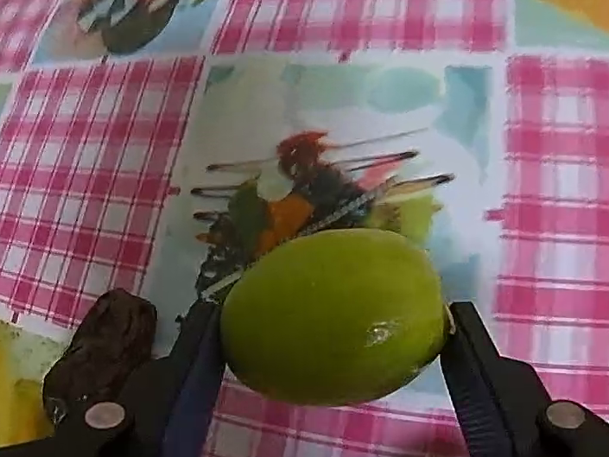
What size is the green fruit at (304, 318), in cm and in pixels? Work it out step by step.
Real size ≈ 4.7 cm
Edges: (221, 323), (443, 312)
Size in the image = √((443 − 221)² + (323 − 312)²) = 222 px
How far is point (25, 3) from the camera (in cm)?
29.7
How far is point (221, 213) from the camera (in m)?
0.194
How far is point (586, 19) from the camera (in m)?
0.187
